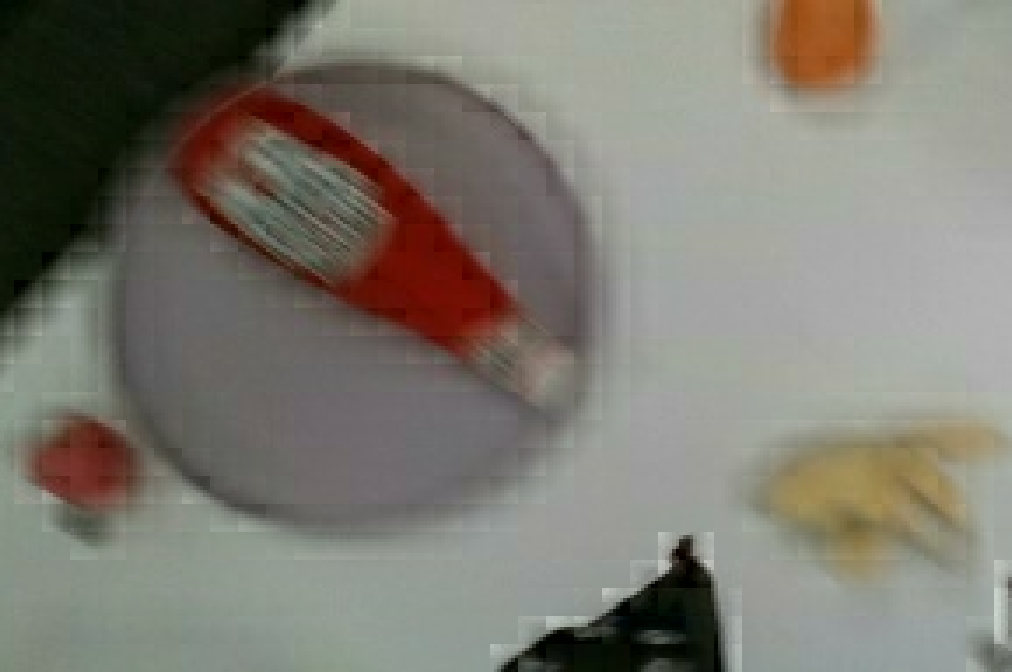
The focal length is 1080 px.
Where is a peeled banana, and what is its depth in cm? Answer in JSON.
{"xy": [880, 491], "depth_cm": 59.5}
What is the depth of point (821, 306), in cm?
59.7
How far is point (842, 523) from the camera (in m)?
0.59
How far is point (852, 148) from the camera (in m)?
0.60
